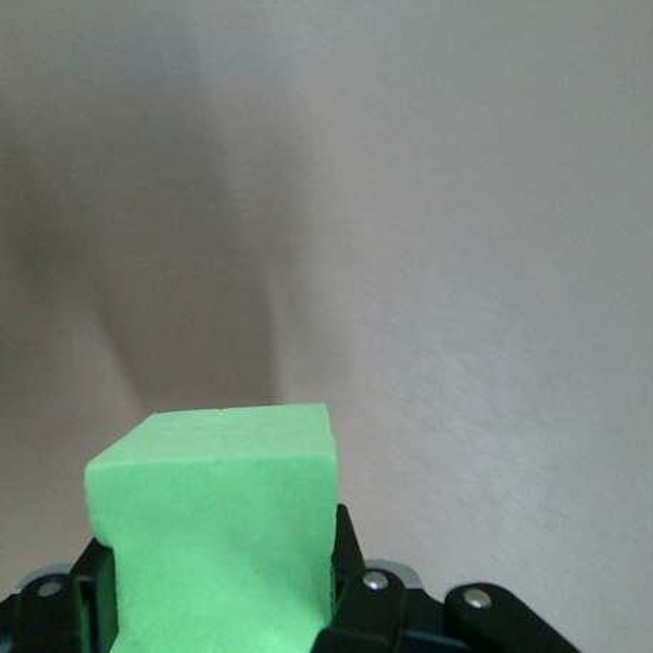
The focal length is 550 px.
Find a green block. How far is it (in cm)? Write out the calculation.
Position in the image: (210, 501)
Endpoints: (96, 536), (332, 536)
Size in pixels = 332 - 96 = 236 px
Physical size ≈ 5.5 cm
Depth = focal length * physical size / size in pixels = 550 * 5.5 / 236 = 12.8 cm
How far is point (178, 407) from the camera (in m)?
0.262
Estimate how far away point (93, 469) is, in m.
0.125
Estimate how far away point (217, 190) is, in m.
0.244
